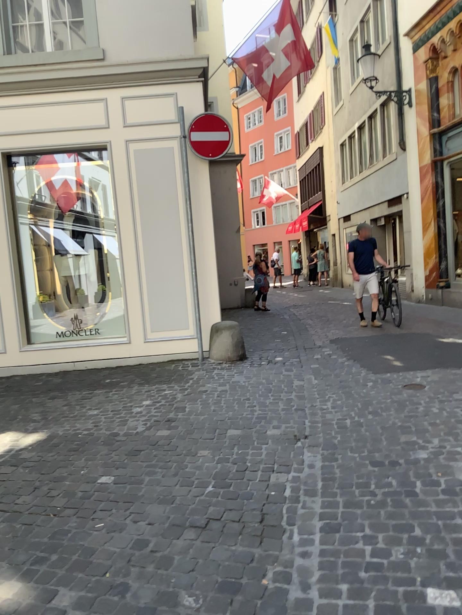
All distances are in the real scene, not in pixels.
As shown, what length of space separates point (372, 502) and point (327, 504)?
24cm

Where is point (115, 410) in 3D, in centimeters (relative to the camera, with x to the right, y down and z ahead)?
(-102, 92, 445)

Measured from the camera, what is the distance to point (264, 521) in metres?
2.58

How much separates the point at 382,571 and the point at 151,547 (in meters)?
1.04

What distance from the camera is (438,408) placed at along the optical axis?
3875 mm

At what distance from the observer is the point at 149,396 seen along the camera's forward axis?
15.8 feet

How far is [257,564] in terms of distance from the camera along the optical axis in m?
2.23

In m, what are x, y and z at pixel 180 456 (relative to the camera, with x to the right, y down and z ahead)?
(-0.35, 1.02, 3.43)

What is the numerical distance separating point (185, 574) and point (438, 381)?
3.11 m

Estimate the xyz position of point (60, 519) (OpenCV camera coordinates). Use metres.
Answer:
(-0.91, 1.14, 2.71)

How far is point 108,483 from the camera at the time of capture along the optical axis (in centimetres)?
310

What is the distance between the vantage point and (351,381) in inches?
193

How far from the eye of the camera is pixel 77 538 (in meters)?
2.51

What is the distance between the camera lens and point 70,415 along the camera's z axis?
4.43 m

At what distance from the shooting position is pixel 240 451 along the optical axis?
11.3 ft

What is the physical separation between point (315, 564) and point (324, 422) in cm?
175

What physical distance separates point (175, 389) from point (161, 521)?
7.84 ft
